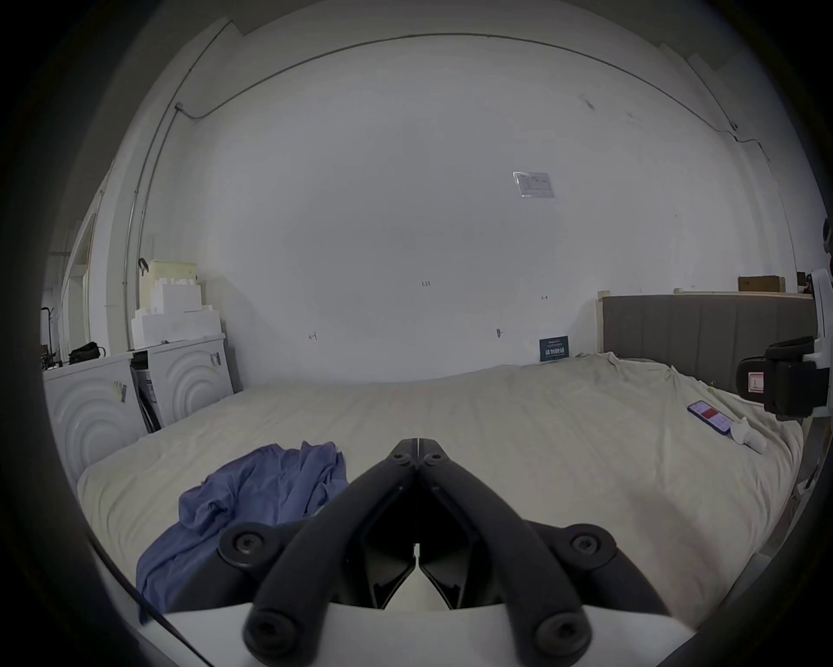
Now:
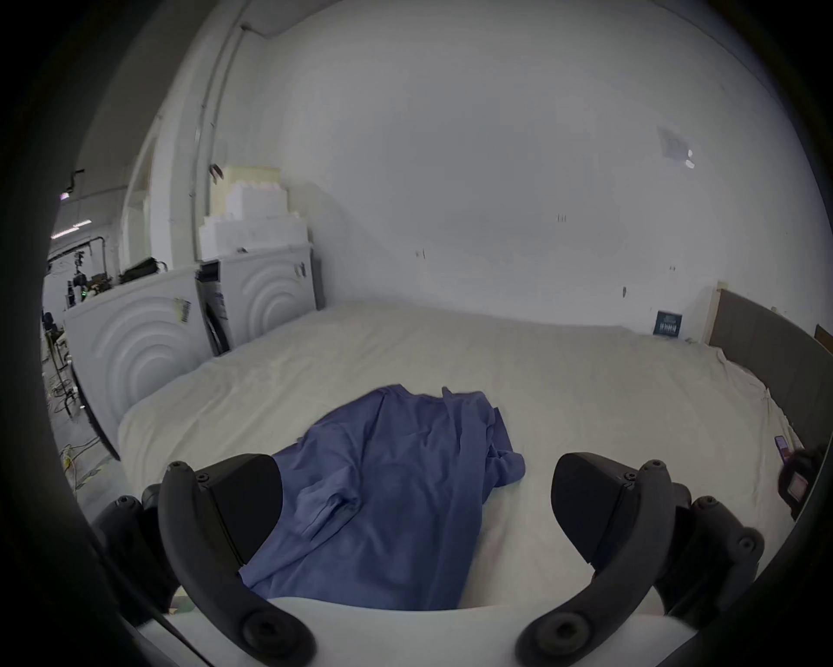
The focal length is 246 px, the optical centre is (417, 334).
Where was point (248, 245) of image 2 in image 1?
[170, 338]
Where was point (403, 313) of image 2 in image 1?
[300, 390]
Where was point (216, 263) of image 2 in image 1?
[145, 353]
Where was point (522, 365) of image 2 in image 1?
[382, 418]
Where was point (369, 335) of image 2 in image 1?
[267, 411]
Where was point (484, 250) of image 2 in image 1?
[363, 326]
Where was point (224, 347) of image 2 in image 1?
[156, 426]
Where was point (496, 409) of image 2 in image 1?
[339, 453]
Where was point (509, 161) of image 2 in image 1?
[375, 243]
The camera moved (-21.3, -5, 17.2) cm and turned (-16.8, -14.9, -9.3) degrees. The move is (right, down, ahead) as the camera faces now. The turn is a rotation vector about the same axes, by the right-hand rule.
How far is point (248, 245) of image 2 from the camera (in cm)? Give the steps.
Match in image 1: (170, 338)
Lens distortion: too large to triangulate
Depth ≈ 87.2 cm
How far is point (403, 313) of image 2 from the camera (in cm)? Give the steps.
Match in image 1: (300, 390)
Lens distortion: too large to triangulate
Depth ≈ 105.7 cm
